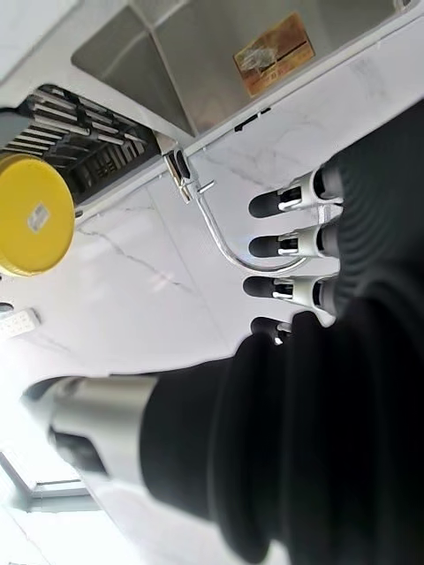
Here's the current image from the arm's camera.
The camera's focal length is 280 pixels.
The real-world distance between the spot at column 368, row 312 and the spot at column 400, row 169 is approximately 3.5 centimetres.
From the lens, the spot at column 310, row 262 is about 65.8 centimetres away.
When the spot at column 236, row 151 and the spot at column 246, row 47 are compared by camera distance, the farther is the spot at column 236, row 151.
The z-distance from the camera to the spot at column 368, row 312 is 6.2 centimetres.
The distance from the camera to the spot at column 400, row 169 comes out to 6.5 centimetres.
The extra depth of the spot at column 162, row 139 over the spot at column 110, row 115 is 15.9 centimetres.
